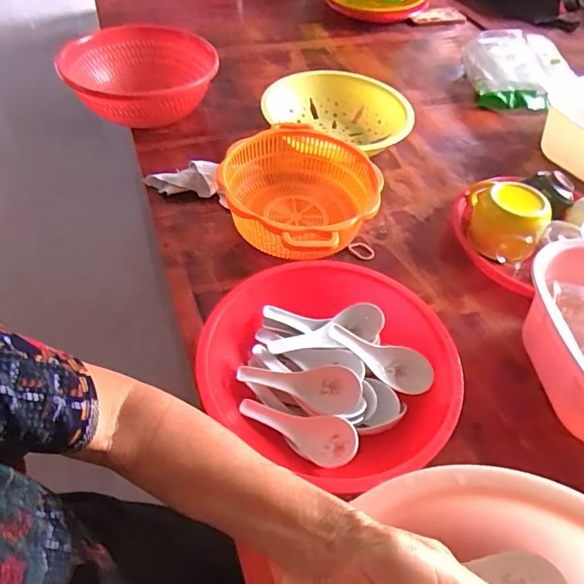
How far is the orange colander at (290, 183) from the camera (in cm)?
67.9
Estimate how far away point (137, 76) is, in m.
0.797
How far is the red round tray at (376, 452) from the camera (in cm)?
50.2
